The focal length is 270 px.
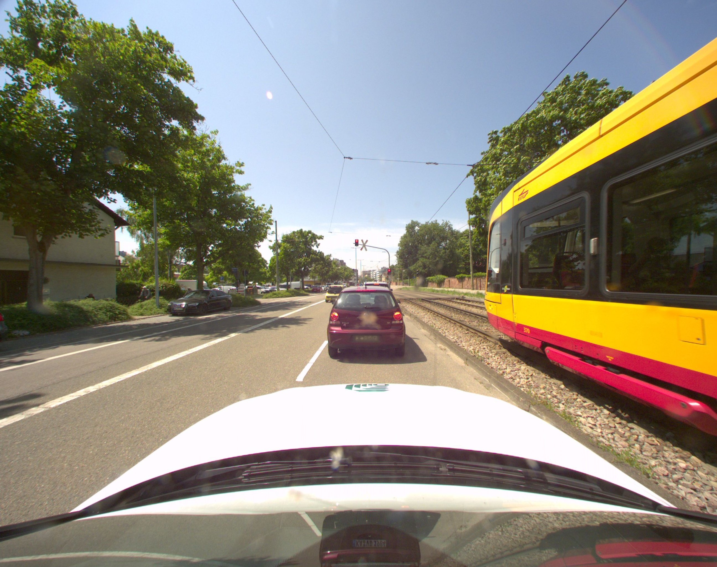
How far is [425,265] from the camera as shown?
2983 inches

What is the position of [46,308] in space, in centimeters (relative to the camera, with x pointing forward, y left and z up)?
(1062, 1254, -103)

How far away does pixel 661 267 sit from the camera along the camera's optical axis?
2581mm

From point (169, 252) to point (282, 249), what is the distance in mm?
17081

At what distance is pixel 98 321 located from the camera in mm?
11877

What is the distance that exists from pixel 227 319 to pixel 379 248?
19.9 meters

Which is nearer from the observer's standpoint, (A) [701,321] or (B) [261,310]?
(A) [701,321]

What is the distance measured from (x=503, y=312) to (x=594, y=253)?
2951mm

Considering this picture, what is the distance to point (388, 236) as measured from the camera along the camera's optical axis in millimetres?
24751

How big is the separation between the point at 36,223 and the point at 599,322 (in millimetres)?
15937

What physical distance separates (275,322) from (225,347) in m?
4.20

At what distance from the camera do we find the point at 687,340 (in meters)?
2.22

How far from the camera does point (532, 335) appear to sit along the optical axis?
4376 millimetres

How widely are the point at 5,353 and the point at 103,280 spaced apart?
1560 centimetres

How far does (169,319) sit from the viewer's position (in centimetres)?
1378

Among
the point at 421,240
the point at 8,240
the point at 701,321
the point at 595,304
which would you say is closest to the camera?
the point at 701,321

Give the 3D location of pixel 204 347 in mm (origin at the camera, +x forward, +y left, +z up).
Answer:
(6515, 3870, -1562)

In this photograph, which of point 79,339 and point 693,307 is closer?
point 693,307

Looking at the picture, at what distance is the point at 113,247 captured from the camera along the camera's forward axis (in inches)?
795

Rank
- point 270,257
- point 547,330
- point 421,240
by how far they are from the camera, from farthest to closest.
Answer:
point 421,240
point 270,257
point 547,330

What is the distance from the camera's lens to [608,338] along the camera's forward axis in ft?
9.75

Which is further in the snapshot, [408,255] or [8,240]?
[408,255]

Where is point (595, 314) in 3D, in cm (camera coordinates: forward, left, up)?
(310, -269, -37)
